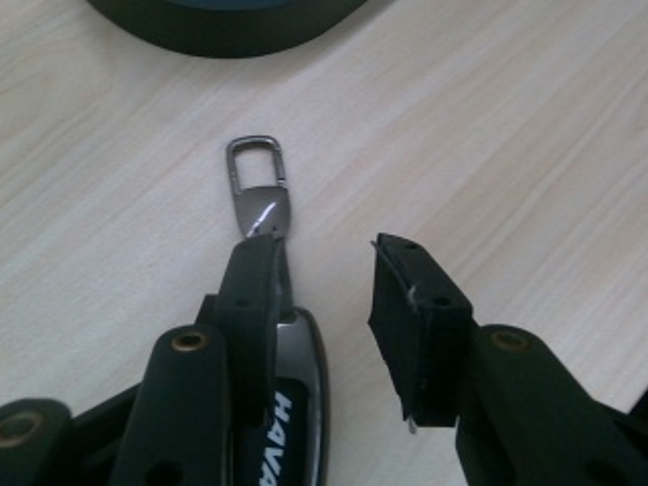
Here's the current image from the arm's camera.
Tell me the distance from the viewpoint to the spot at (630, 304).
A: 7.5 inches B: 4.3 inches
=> A
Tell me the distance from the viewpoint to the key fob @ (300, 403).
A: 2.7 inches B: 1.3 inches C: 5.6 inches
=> C
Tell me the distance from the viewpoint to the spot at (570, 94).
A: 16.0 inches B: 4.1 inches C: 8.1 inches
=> C
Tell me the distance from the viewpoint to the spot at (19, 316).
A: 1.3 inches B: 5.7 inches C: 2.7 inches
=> B
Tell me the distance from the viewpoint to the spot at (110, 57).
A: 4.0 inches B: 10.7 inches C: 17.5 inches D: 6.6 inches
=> D
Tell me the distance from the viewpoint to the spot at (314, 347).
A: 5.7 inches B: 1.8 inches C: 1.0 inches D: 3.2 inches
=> A
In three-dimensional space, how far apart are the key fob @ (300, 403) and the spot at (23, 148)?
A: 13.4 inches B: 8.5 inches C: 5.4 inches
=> C
